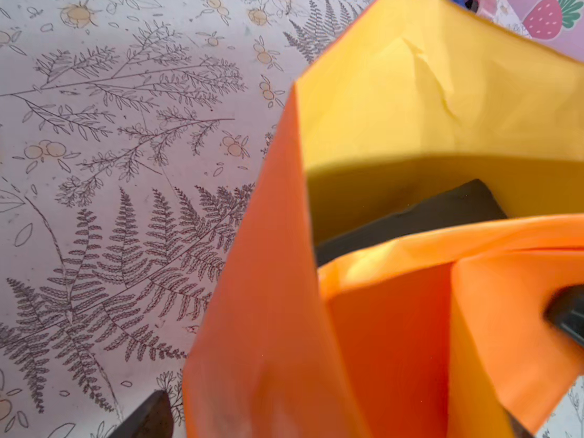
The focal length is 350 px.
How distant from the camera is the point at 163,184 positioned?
22.6 cm

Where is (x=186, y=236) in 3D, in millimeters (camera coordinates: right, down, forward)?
(-62, 10, 220)

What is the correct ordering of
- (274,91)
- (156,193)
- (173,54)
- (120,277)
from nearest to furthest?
(120,277) < (156,193) < (173,54) < (274,91)

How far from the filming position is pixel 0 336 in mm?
175

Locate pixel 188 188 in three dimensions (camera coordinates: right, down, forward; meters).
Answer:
(-0.064, -0.018, 0.230)

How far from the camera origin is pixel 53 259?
0.631 feet

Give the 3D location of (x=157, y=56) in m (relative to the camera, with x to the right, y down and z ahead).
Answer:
(-0.094, -0.109, 0.256)

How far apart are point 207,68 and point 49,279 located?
0.541 ft

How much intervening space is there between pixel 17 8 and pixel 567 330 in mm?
335

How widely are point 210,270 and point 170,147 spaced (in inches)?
3.16

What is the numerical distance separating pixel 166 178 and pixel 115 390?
0.362ft

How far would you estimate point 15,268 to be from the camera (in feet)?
0.610

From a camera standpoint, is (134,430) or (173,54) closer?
(134,430)

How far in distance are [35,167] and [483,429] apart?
0.760 ft

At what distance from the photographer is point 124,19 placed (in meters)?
0.257

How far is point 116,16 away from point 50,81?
0.222 ft

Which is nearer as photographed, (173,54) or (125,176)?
(125,176)

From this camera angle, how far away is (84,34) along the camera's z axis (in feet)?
0.792

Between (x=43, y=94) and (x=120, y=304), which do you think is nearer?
(x=120, y=304)

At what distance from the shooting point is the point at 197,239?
0.221 meters

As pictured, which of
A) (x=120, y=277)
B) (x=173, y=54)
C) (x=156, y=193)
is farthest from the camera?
(x=173, y=54)

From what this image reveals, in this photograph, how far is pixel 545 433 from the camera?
0.266 meters

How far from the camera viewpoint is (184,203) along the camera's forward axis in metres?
0.226
